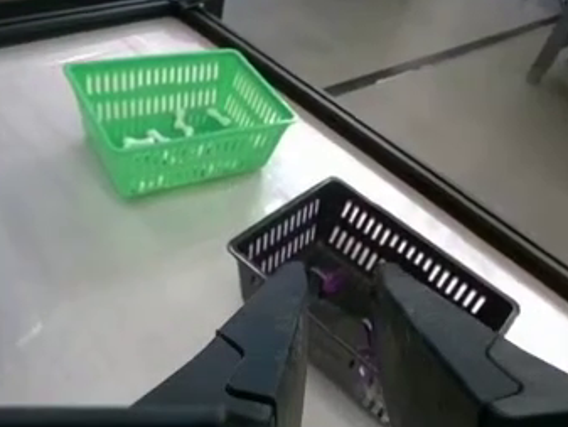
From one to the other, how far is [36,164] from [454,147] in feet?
6.585

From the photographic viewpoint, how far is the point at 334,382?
32.9 cm

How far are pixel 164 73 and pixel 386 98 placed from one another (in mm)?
2020

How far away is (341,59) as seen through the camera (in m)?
2.502

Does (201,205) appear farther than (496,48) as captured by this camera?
No

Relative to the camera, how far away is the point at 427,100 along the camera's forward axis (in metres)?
2.455

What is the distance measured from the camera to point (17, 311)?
32.3 cm

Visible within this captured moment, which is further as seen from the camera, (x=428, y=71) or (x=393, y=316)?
(x=428, y=71)

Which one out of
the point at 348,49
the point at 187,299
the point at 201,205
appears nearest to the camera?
the point at 187,299

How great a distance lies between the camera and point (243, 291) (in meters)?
0.347

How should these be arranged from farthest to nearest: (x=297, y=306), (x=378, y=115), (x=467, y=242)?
(x=378, y=115)
(x=467, y=242)
(x=297, y=306)

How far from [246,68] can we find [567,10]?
2782 mm

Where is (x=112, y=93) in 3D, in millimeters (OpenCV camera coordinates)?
(-138, -97, 444)

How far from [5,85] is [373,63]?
227.4cm

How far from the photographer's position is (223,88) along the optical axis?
0.496m

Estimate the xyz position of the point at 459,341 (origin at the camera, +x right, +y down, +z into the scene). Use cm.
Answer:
(2.4, 1.7, 7.4)

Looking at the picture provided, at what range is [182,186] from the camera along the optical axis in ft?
1.411

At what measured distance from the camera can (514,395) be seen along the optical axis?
60 mm

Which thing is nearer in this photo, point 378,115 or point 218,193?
point 218,193

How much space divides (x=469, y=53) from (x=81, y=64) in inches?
114.33

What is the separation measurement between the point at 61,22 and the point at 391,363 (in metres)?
0.556

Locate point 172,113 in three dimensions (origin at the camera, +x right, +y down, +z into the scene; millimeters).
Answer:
(-97, -88, 483)

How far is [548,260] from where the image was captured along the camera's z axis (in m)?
0.442
